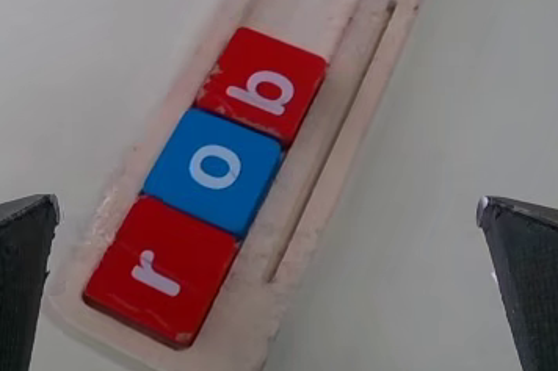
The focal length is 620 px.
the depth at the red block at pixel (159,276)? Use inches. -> I'd estimate 6.4in.
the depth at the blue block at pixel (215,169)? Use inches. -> I'd estimate 6.9in.
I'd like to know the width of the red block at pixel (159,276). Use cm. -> It's about 3.1cm across.
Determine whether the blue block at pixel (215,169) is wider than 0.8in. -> Yes
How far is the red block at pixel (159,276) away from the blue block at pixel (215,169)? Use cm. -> Straight line: 3.4cm.
